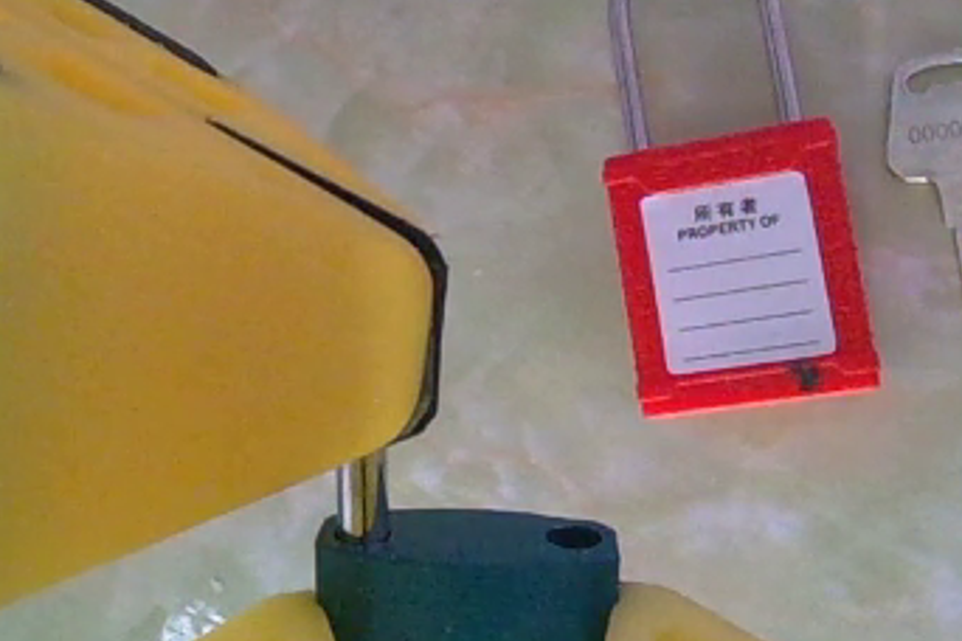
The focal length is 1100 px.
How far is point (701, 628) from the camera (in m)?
0.084
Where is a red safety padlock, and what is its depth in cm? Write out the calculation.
Location: (744, 296)
Opposite edges: (606, 184), (836, 147)
Size in pixels = √((836 - 606)² + (184 - 147)²) = 233 px
True size ≈ 3.8 cm
Distance = focal length · true size / size in pixels = 1100 · 3.8 / 233 = 17.9 cm
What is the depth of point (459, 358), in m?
0.213
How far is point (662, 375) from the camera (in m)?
0.182
